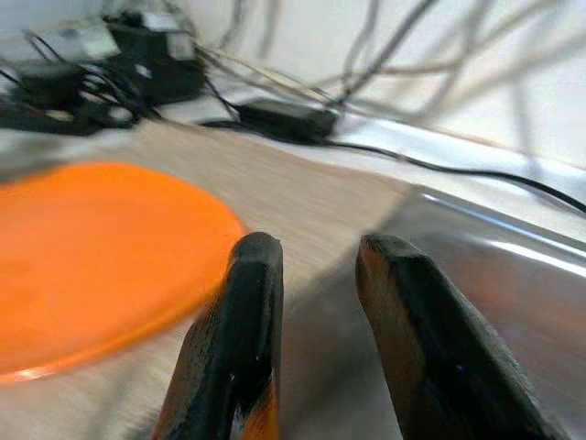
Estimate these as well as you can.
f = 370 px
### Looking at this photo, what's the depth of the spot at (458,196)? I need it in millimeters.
363 mm.

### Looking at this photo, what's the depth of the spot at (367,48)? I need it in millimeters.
447 mm.

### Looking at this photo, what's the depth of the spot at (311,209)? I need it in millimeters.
324 mm.

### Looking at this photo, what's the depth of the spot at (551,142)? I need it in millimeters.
355 mm.

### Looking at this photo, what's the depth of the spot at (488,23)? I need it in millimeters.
353 mm.

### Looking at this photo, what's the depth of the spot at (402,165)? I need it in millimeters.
428 mm.

